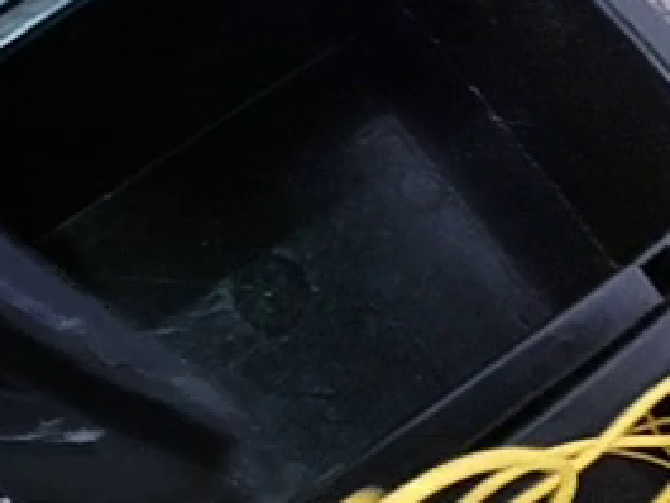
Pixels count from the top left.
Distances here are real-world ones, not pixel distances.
Q1. how far the spot at pixel (77, 97) from the spot at pixel (645, 13)
No need to be exact. Reply in plain English.
A1. The distance from the spot at pixel (77, 97) to the spot at pixel (645, 13) is 123 mm.

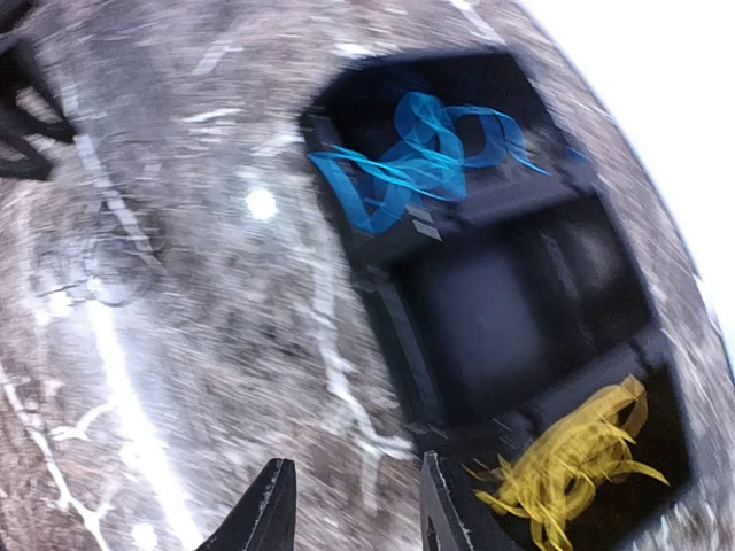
Q2. how far the spot at pixel (61, 512) from the spot at pixel (209, 518)
No need to be exact. Reply in plain English.
A2. The distance from the spot at pixel (61, 512) to the spot at pixel (209, 518) is 126 mm.

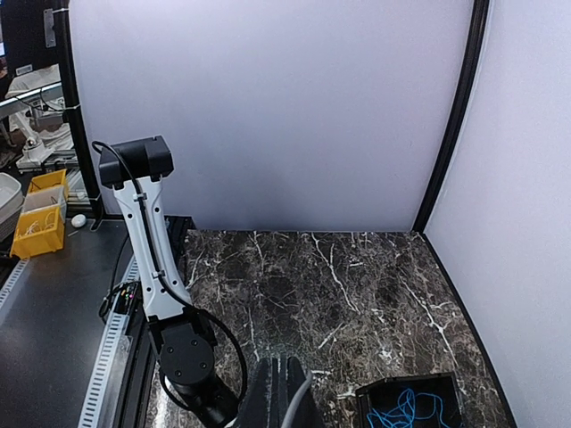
Q3. how far the spot at pixel (409, 297) from the spot at pixel (365, 238)
No need to be exact. Reply in plain English.
A3. The distance from the spot at pixel (409, 297) to the spot at pixel (365, 238) is 230 mm.

